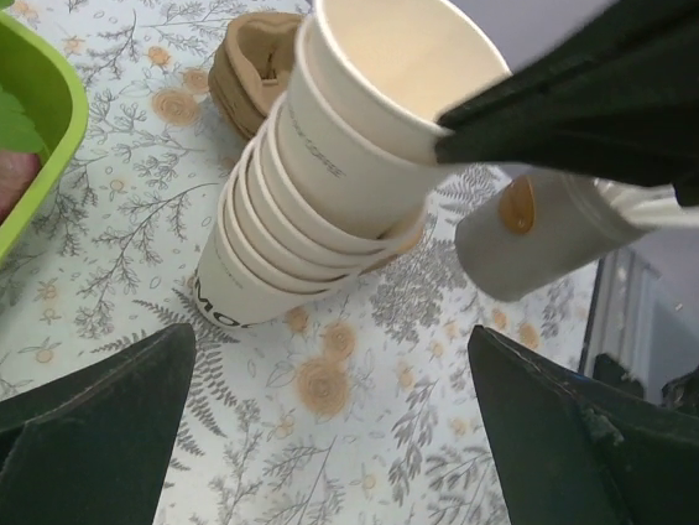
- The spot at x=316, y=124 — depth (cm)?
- 17.9cm
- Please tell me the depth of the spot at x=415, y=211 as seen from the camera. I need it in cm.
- 22.8cm
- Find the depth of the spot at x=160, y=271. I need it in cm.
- 34.8cm
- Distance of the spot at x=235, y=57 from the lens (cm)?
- 35.0cm
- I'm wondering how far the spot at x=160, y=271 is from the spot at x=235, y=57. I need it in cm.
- 16.3cm
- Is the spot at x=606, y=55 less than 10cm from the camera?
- no
